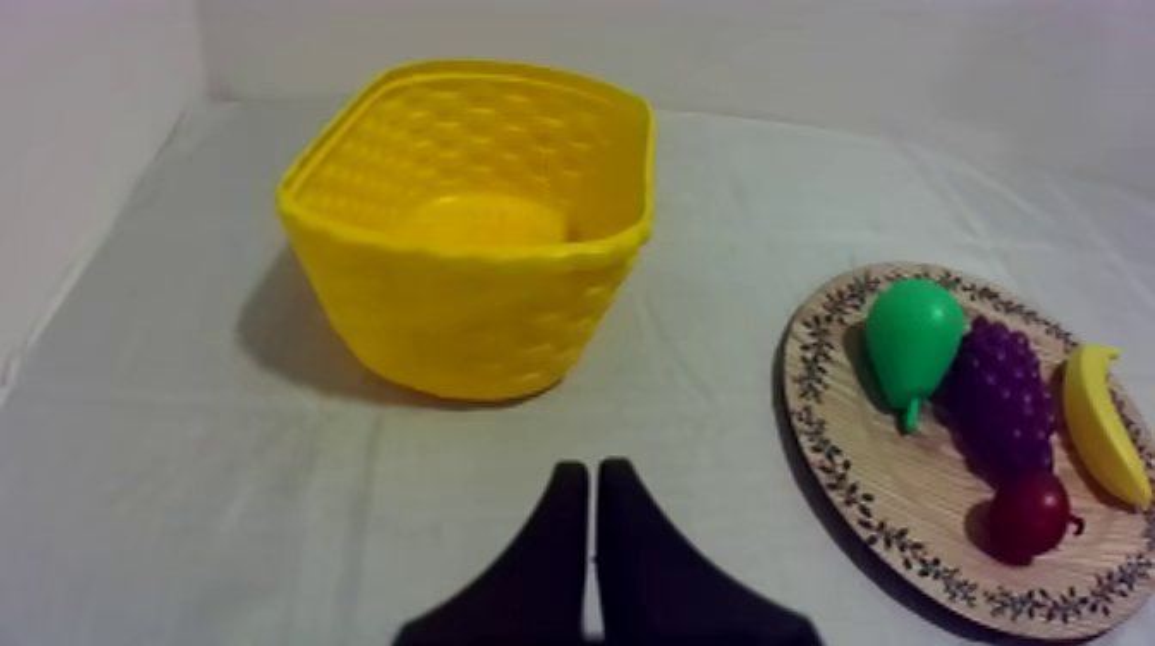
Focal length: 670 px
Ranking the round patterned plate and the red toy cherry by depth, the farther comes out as the round patterned plate.
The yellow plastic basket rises 115 mm from the tabletop.
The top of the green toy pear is 63 mm above the tabletop.
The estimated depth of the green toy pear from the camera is 371 mm.
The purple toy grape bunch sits 351 mm from the camera.
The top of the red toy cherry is 48 mm above the tabletop.
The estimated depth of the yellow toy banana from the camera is 344 mm.
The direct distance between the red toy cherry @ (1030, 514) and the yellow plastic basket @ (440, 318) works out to 328 mm.
